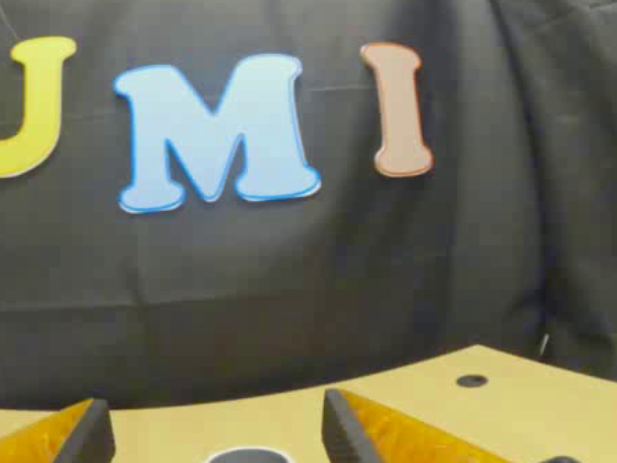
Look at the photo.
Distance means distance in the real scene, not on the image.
point 320,372–point 160,75 distance ... 811 mm
point 413,128 depth value ... 1004 mm
point 320,372 depth ... 942 mm
viewer distance to point 227,307 ... 879 mm
point 194,143 ↔ point 227,307 distance ... 388 mm
point 160,75 camera depth ... 833 mm
point 181,310 depth value ... 850 mm
